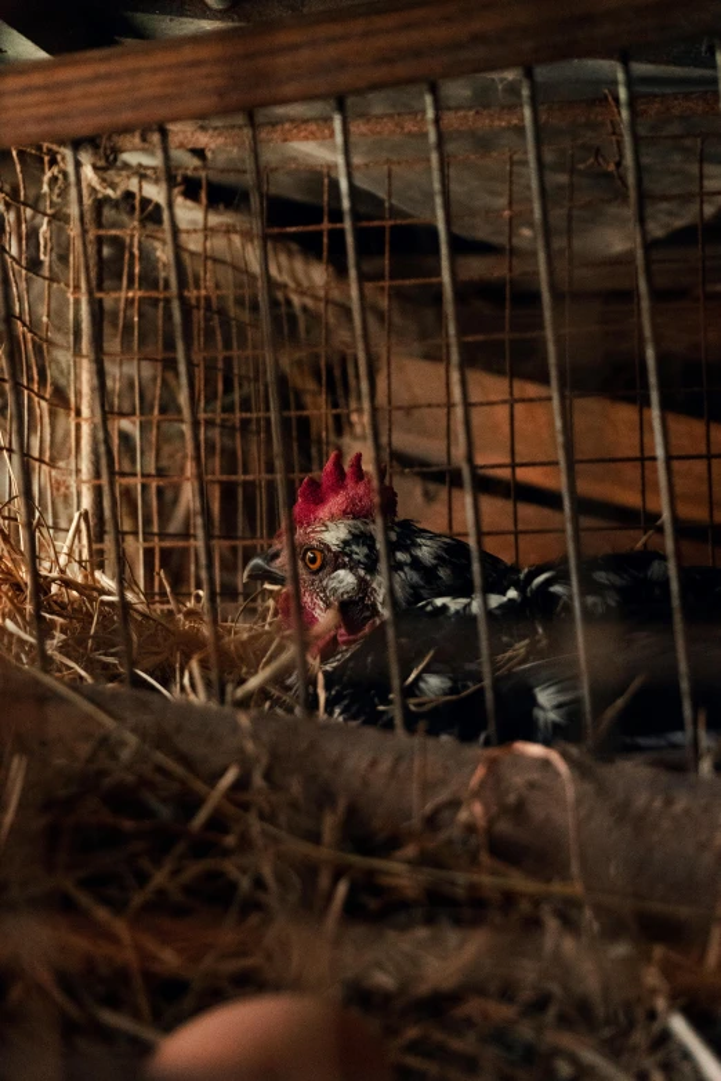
The vertical metal wire at x=656, y=405 is roughly 5 millimeters across.
At full length, the vertical metal wire at x=656, y=405 measures close to 350 millimeters.
